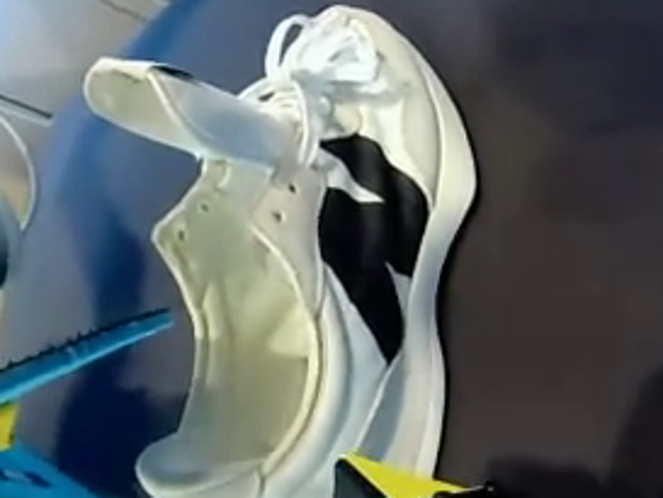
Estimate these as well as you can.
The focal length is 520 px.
the shoe @ (316, 285) range from camera (cm)	18.4
estimated depth of the point at (494, 166) (cm)	25.2
the point at (535, 227) distance from viewpoint (cm)	22.9
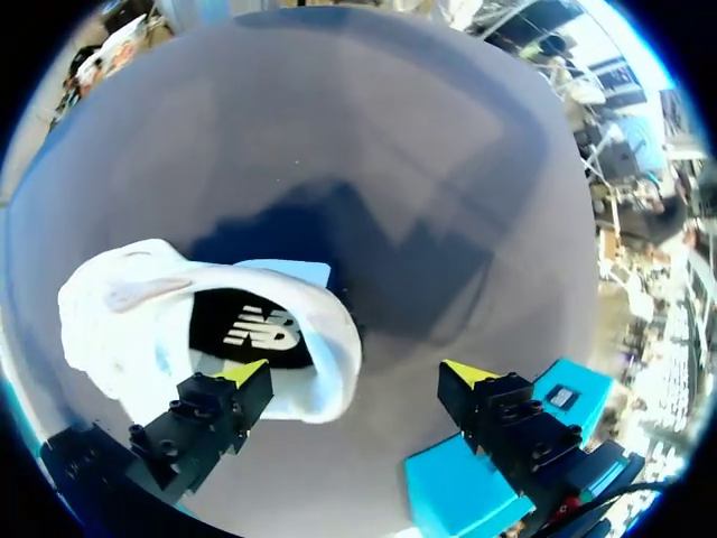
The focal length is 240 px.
the point at (233, 140) range from camera (cm)	16.6
estimated depth of the point at (536, 166) (cm)	26.2
the point at (528, 351) distance from viewpoint (cm)	28.0
